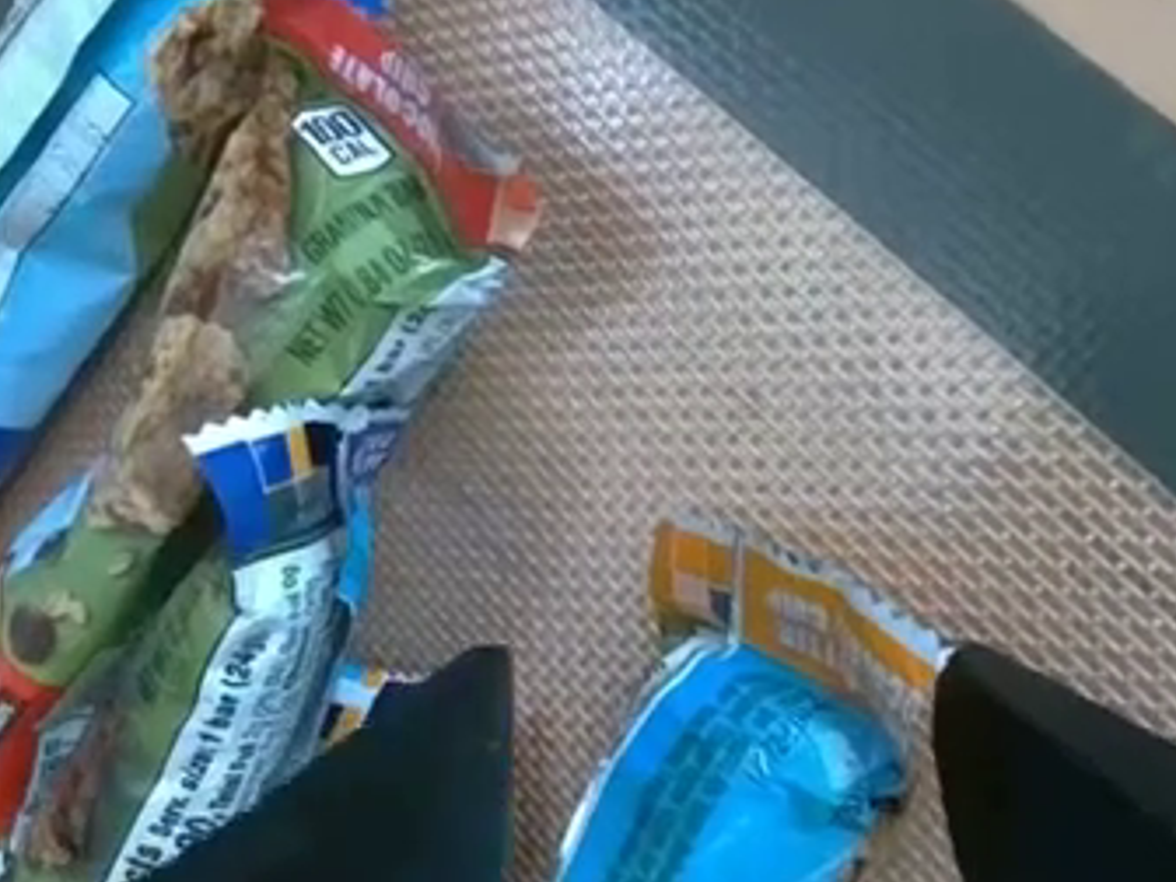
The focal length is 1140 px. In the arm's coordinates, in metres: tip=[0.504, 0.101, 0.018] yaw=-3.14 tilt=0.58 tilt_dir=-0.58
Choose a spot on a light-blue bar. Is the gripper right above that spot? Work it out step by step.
Light-blue bar: pixel (684, 859)
Spot straight below the gripper: (723, 687)
Error right in the image ~ -0.002 m
Error up in the image ~ -0.016 m
Image right, in the arm's axes = (cos(yaw), sin(yaw)) = (cos(-3.14), sin(-3.14)) = (-1.000, -0.002)
Image up, in the arm's axes = (-sin(yaw), cos(yaw)) = (0.002, -1.000)
Move = error right * image right + error up * image up = -0.002 * (-1.000, -0.002) + (-0.016) * (0.002, -1.000) = (0.002, 0.016) m
Target = tip + move = (0.504, 0.101) + (0.002, 0.016) = (0.506, 0.117) m
Length of the move = sqrt(0.002**2 + 0.016**2) = 0.016 m
Lined up (within 0.02 m)? 0.016 < 0.02, so yes
